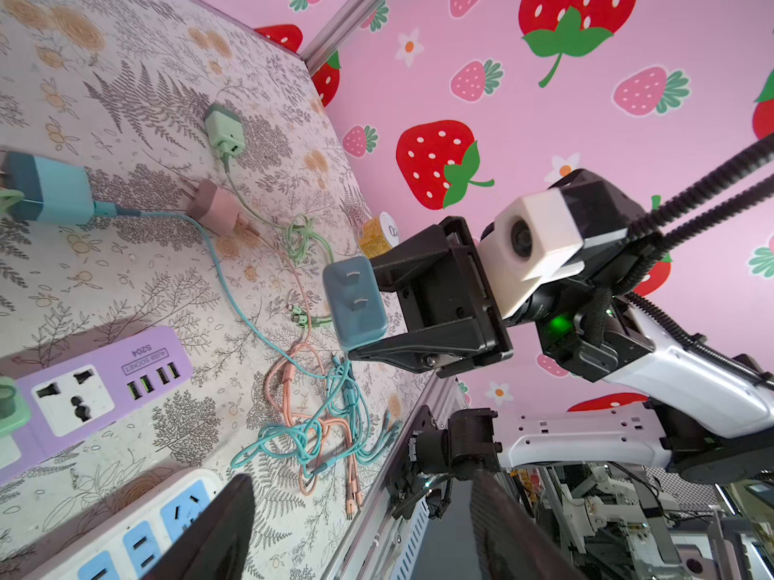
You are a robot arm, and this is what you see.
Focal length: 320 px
To close the horizontal gap between the purple power strip located at <138, 357> and the gripper by moving only the purple power strip located at <138, 357>, should it be shifted left or right? Return JSON. Answer: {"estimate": "right"}
From the camera's view, if the gripper moved a little leftward, would the space between it and the purple power strip located at <138, 357> get smaller or larger? Return JSON. Answer: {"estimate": "smaller"}
Should an alarm that triggers when the white power strip located at <122, 548> is left of the gripper in the camera view stay silent? Return JSON. Answer: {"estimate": "no"}
